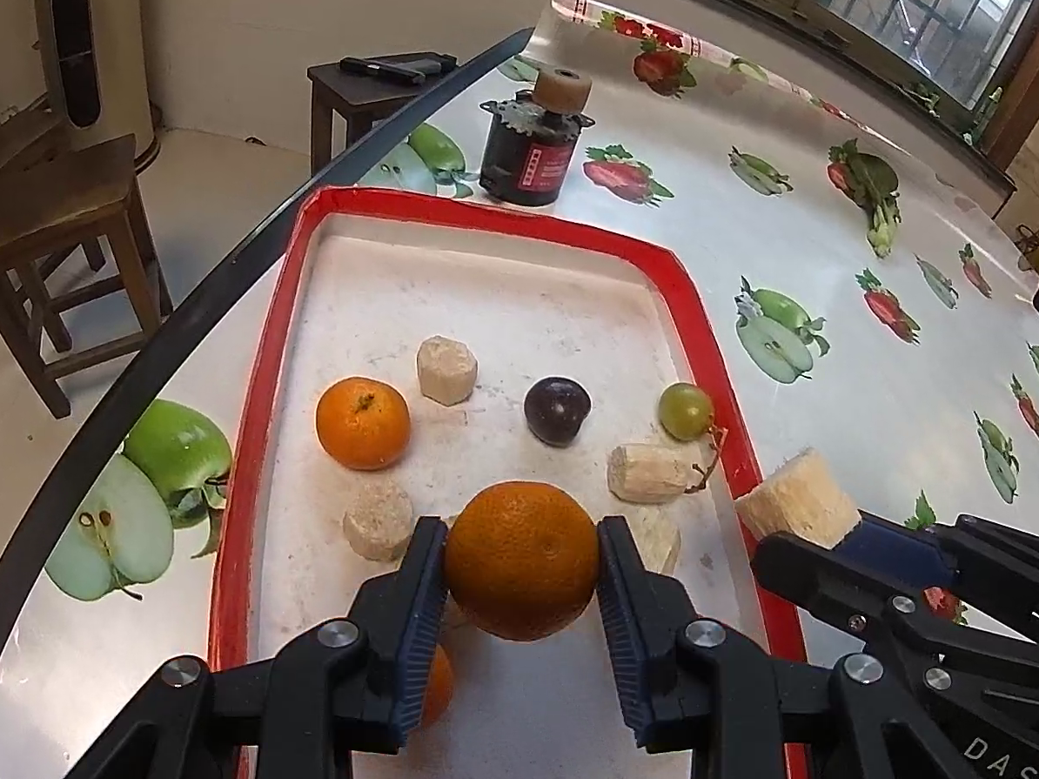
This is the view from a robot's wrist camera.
(1) Tell me if the dark plum is wider than 10 mm. (yes/no)
Solution: Yes.
(2) Could you estimate how far the green grape is from the camera in mm?
Solution: 238
(3) Tell which is farther away: the table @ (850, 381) or the mandarin.
Solution: table
(4) Estimate the distance between the camera and the red-rimmed tray. I need it in mm.
Solution: 207
